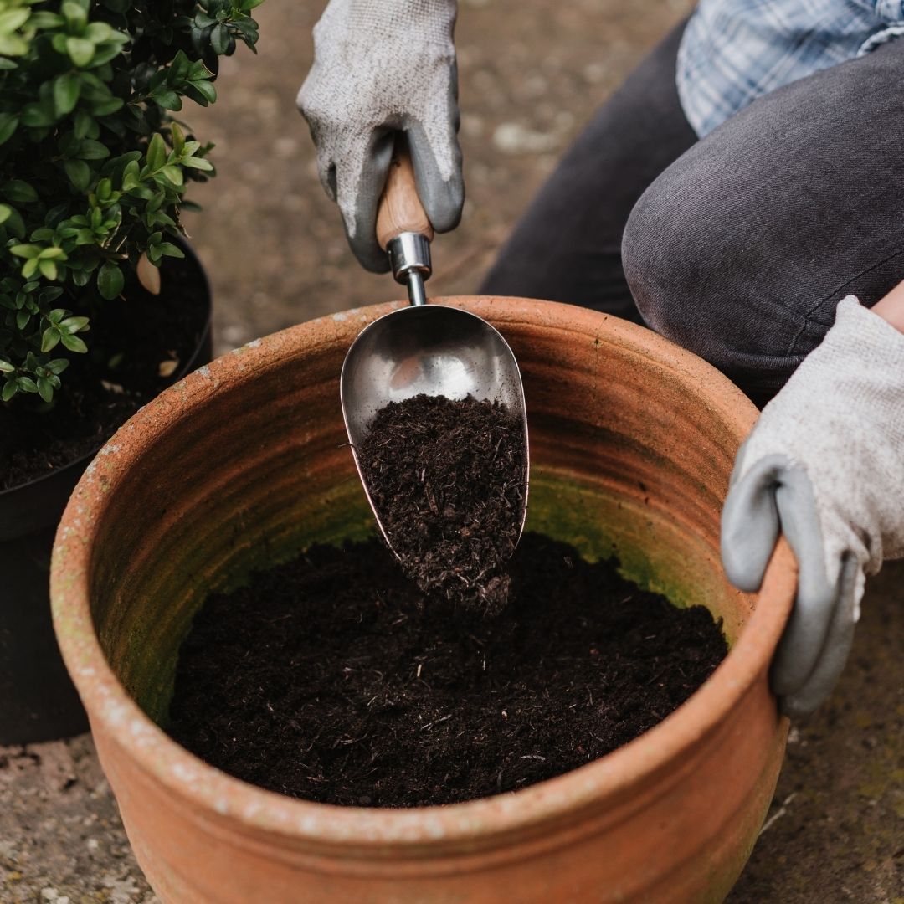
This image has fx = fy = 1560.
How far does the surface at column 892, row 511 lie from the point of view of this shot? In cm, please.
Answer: 83.2
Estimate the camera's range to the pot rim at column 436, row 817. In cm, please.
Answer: 73.0
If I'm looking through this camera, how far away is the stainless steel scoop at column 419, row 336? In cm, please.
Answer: 100.1
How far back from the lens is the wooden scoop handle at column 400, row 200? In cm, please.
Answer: 100.3
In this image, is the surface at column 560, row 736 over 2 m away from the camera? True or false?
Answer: False.
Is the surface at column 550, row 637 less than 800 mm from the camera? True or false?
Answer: False.
